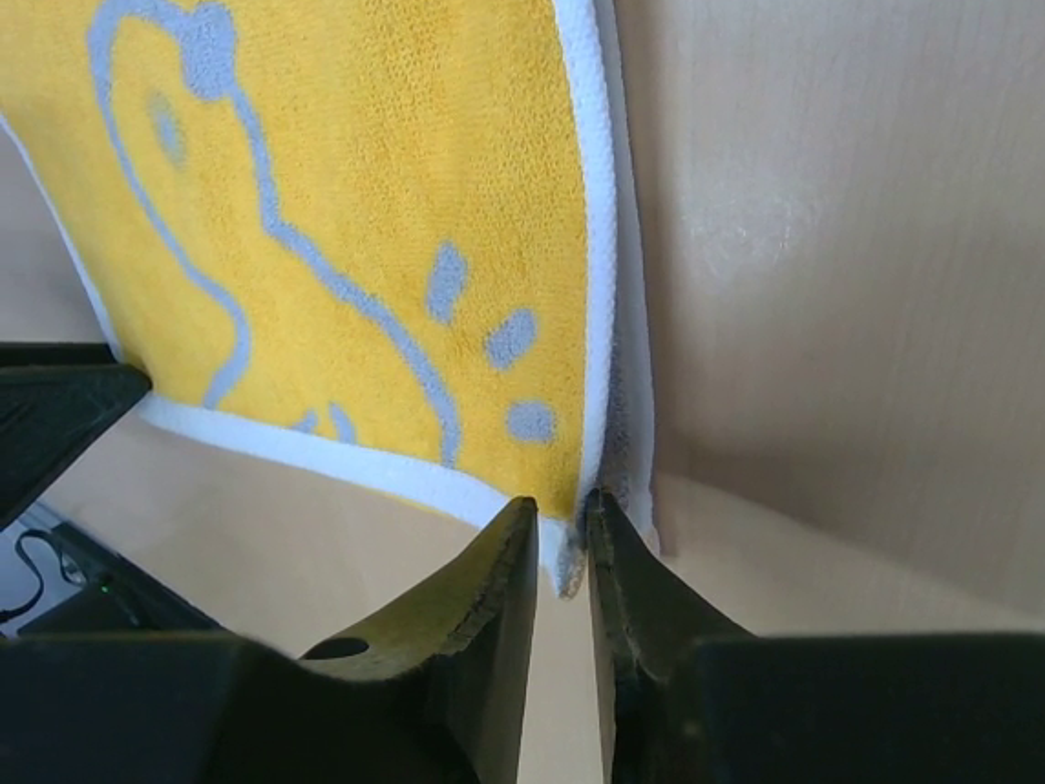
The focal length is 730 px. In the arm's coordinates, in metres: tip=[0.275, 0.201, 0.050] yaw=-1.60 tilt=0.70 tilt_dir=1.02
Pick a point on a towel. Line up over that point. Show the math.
Towel: pixel (338, 196)
Where the gripper would land: (590, 486)
Gap right in the picture ≈ -0.067 m
Gap up in the picture ≈ 0.053 m
Picture right, in the arm's axes = (cos(yaw), sin(yaw)) = (cos(-1.60), sin(-1.60)) = (-0.029, -1.000)
Picture up, in the arm's axes = (-sin(yaw), cos(yaw)) = (1.000, -0.029)
Move = gap right × picture right + gap up × picture up = -0.067 × (-0.029, -1.000) + 0.053 × (1.000, -0.029) = (0.055, 0.065) m
Goal = tip + move = (0.275, 0.201) + (0.055, 0.065) = (0.330, 0.266) m
Length of the move = √(0.055² + 0.065²) = 0.085 m
Lined up already (within 0.02 m)? 0.085 ≥ 0.02, so no
